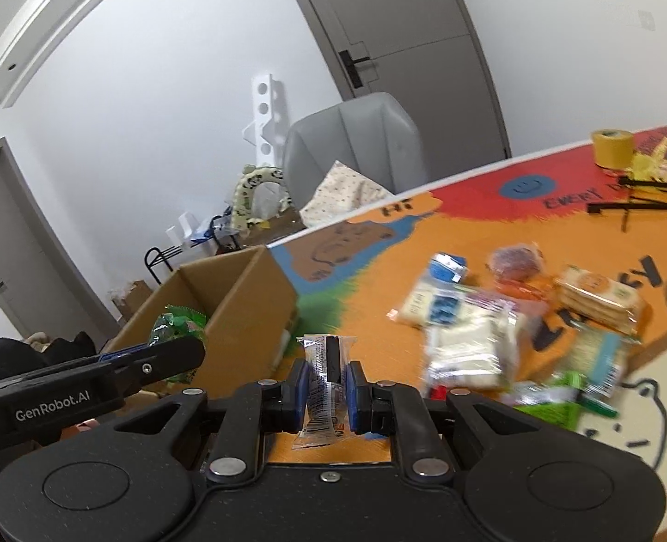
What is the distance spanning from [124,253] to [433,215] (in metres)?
2.601

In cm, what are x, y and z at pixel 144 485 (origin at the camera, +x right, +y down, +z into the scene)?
(-3.3, 3.7, 4.4)

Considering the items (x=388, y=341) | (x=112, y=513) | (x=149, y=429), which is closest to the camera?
(x=112, y=513)

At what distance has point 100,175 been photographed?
2.049 m

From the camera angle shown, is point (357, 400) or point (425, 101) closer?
point (357, 400)

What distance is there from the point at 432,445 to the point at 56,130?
2972mm

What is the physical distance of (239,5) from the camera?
1507mm

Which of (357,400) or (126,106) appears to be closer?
(357,400)

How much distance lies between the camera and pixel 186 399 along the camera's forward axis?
0.267 ft

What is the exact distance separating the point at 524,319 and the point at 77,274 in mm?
2990

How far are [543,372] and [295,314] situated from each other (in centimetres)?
27.3

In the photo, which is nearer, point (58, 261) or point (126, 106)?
point (126, 106)

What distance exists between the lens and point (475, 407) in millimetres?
81

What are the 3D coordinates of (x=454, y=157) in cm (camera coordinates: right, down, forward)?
(73.8, -69.9, 195.0)

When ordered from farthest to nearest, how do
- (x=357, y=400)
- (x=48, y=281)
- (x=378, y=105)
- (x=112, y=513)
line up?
(x=48, y=281), (x=378, y=105), (x=357, y=400), (x=112, y=513)

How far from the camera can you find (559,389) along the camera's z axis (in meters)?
0.181

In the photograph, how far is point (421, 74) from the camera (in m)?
1.705

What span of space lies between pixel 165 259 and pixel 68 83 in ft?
5.237

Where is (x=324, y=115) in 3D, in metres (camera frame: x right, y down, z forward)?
(-0.030, -0.544, 1.128)

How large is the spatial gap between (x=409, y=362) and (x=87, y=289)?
2.898m

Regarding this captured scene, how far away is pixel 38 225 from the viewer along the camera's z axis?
1975 millimetres

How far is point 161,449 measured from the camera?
5.6 cm

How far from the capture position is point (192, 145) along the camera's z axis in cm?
195.8
